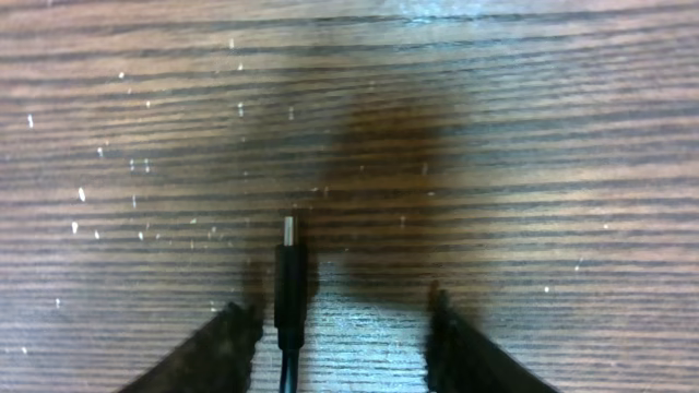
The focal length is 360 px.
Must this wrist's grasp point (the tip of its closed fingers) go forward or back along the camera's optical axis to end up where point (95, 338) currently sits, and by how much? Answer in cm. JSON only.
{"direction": "forward", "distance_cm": 1.8}

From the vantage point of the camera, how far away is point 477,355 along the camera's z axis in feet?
0.21

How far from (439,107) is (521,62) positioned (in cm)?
2.1

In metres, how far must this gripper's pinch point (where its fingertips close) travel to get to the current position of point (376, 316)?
0.01

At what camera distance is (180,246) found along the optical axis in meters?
0.10

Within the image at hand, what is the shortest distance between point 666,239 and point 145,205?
138 millimetres

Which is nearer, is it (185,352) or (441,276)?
(185,352)

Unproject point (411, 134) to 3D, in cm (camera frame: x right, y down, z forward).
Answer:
(1.6, -1.5, 8.8)

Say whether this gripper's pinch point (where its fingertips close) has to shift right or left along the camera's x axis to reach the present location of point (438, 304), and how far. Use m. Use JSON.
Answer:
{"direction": "right", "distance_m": 0.026}

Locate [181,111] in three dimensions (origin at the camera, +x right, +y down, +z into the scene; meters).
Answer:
(-0.043, -0.022, 0.092)

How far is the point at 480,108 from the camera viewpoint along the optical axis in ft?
0.28

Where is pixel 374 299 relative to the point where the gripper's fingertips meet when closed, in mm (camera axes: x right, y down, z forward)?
(8, -5, 5)

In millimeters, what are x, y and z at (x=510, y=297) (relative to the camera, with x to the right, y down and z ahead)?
(45, 28, 96)

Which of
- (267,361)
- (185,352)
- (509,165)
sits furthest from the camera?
(267,361)

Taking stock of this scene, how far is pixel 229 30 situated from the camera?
86mm

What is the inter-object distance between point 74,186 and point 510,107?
0.391 ft

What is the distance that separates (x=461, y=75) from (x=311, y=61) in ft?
0.12

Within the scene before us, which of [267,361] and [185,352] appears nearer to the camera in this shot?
[185,352]

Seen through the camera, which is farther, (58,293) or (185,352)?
(58,293)

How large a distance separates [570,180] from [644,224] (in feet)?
0.07

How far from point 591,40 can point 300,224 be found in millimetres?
82

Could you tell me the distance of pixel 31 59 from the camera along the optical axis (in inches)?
3.63

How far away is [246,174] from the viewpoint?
0.310 ft

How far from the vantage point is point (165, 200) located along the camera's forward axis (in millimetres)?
99

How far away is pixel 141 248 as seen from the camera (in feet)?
0.34

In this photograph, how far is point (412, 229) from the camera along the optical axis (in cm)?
9.4

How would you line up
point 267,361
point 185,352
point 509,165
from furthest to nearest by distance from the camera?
point 267,361 > point 509,165 > point 185,352
